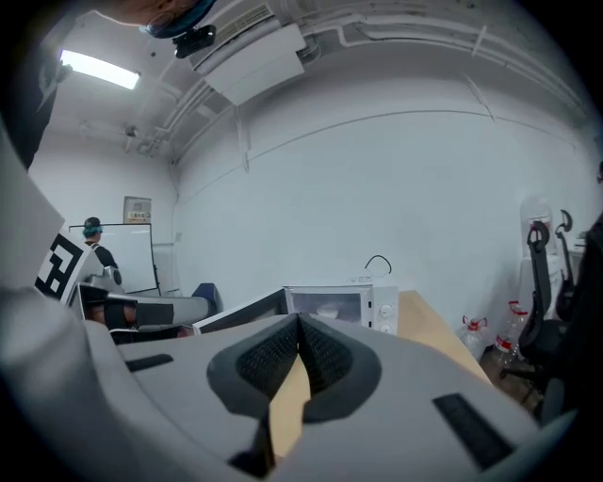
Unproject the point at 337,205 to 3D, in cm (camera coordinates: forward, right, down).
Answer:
(98.7, 25.6, -25.8)

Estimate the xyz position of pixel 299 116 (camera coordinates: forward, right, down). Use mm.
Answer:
(1089, -28, -1188)

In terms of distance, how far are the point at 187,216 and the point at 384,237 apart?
2.40 meters

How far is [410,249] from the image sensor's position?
2.651 feet

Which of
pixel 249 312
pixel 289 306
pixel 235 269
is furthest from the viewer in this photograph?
pixel 235 269

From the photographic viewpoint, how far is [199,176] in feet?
5.36

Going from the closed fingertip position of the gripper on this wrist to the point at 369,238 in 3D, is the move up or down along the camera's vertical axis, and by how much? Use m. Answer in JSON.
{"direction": "up", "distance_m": 0.073}

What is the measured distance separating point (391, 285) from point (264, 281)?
1068 mm

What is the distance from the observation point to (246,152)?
1305 mm

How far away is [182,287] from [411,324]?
2.79 meters

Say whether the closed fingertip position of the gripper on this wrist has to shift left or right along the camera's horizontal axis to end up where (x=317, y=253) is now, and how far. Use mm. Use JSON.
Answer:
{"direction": "right", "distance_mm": 118}

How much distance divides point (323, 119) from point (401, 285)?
1462 mm

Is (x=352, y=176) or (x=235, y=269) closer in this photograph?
(x=352, y=176)

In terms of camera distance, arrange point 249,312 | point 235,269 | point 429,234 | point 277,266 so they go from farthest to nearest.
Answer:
point 235,269 > point 277,266 > point 429,234 > point 249,312

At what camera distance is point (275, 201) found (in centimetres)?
117.5

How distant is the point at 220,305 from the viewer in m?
1.48

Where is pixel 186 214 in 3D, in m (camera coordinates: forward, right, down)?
(1.757, -1.727, -0.410)

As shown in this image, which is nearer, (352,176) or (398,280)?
(398,280)

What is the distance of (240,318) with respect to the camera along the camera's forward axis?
0.35 meters

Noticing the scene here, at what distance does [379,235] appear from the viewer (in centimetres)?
88.5

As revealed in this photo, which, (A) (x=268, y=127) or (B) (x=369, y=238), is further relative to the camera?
(A) (x=268, y=127)

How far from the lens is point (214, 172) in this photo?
1.50 m

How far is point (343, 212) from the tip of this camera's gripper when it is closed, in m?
0.95

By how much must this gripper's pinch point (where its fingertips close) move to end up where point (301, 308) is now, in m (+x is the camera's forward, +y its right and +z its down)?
(0.457, 0.006, 0.227)

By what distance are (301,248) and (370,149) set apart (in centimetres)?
92.3

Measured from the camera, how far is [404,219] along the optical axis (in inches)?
32.34

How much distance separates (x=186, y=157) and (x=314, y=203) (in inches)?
97.92
